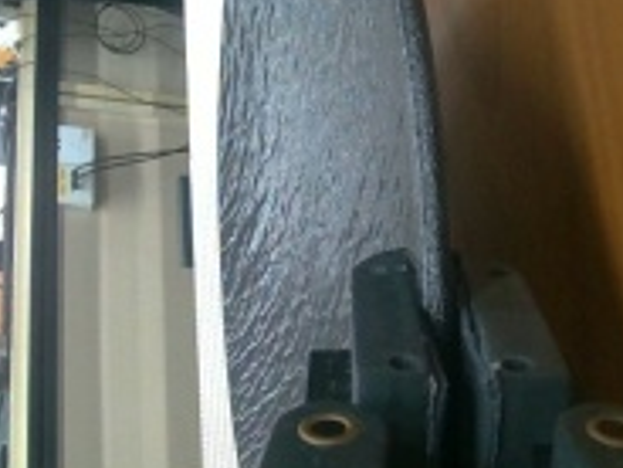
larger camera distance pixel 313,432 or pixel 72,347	pixel 72,347
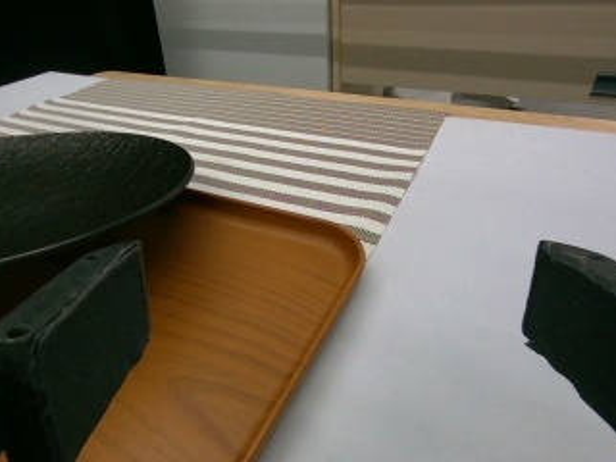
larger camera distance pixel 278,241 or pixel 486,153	pixel 486,153
